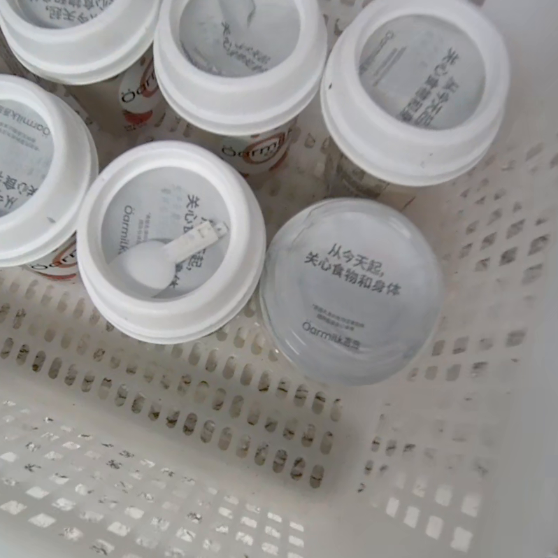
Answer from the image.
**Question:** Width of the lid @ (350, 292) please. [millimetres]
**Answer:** About 70 mm

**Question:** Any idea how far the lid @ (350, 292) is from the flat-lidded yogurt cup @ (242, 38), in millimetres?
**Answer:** About 101 mm

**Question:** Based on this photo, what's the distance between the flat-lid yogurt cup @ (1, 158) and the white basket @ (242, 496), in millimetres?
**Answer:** About 168 mm

